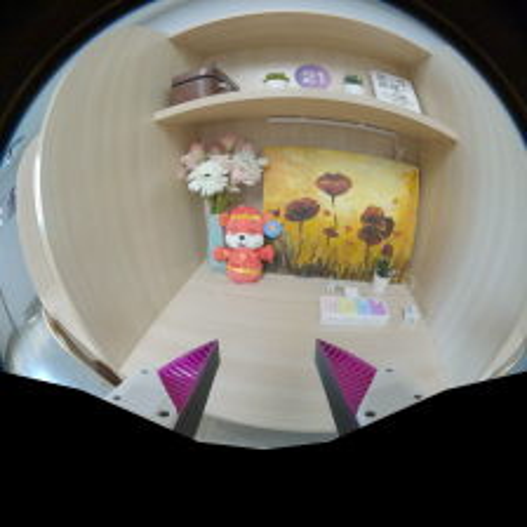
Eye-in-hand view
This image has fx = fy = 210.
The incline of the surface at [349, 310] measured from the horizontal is 4°.
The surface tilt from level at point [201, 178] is 35°.
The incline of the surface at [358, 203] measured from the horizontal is 79°.
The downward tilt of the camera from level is 30°.
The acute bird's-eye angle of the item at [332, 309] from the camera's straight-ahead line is 83°.
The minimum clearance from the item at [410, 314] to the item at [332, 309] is 6 cm.
